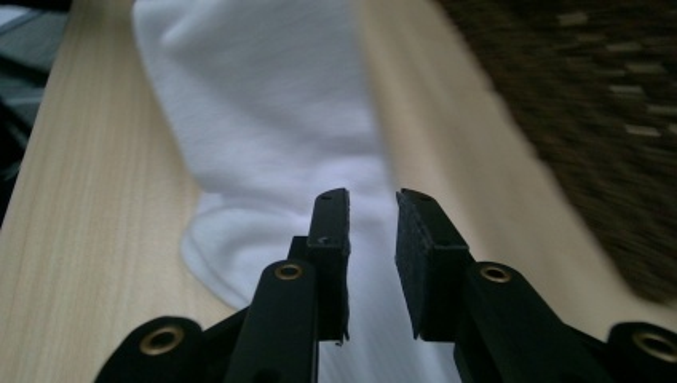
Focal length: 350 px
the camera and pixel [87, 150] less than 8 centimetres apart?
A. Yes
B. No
B
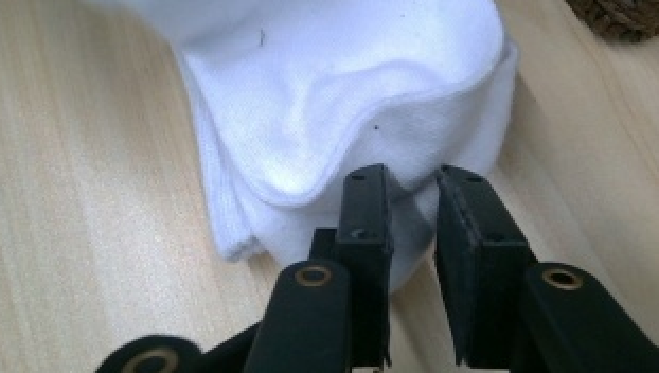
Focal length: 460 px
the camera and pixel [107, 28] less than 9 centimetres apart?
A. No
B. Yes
A
